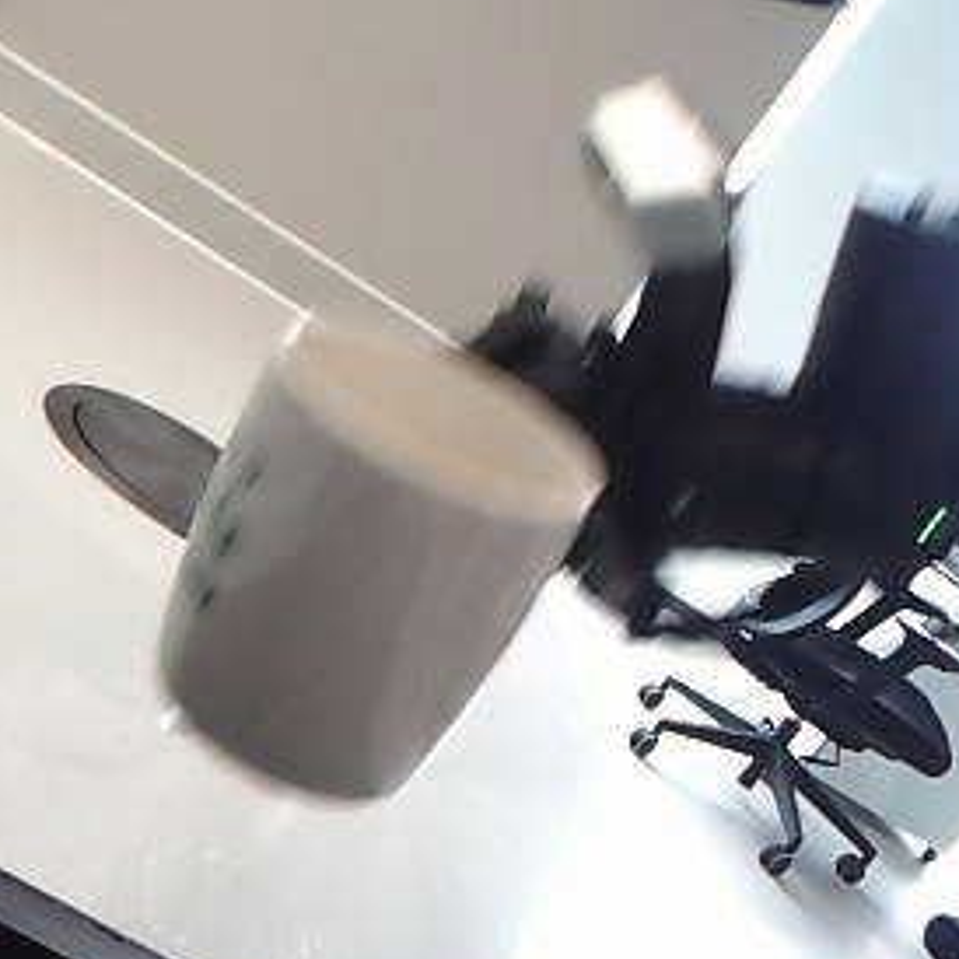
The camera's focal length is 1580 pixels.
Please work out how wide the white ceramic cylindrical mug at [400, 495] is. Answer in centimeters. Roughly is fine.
Probably around 8 centimeters.

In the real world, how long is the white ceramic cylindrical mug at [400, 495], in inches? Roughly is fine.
I make the white ceramic cylindrical mug at [400, 495] about 5 inches.

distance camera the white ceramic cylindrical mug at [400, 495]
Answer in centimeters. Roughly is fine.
Close to 36 centimeters.

